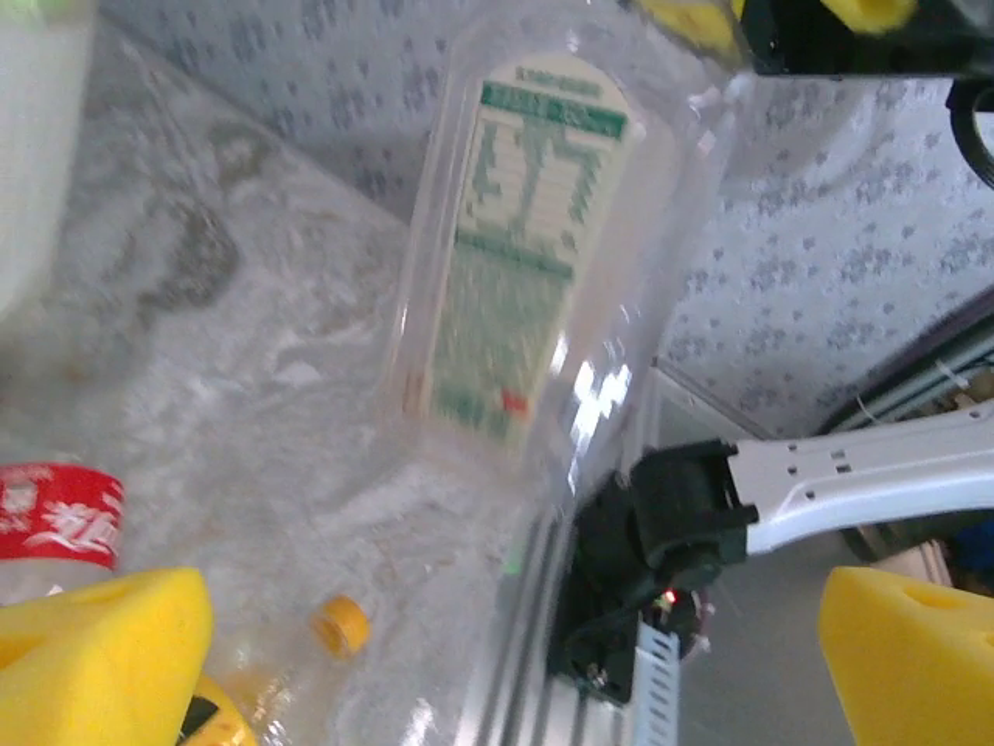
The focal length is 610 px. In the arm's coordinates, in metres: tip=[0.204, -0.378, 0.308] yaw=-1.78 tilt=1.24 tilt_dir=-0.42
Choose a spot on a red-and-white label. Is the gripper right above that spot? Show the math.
Red-and-white label: at (59, 508)
Going straight down, the gripper lands: below the picture
Error right in the picture ≈ -0.096 m
Error up in the picture ≈ 0.098 m
Picture right, in the arm's axes = (cos(yaw), sin(yaw)) = (cos(-1.78), sin(-1.78)) = (-0.208, -0.978)
Picture up, in the arm's axes = (-sin(yaw), cos(yaw)) = (0.978, -0.208)
Move = error right × picture right + error up × picture up = -0.096 × (-0.208, -0.978) + 0.098 × (0.978, -0.208) = (0.116, 0.074) m
New position = tip + move = (0.204, -0.378) + (0.116, 0.074) = (0.320, -0.304) m
Distance to move = √(0.116² + 0.074²) = 0.138 m
Lined up (within 0.02 m)? 0.138 ≥ 0.02, so no
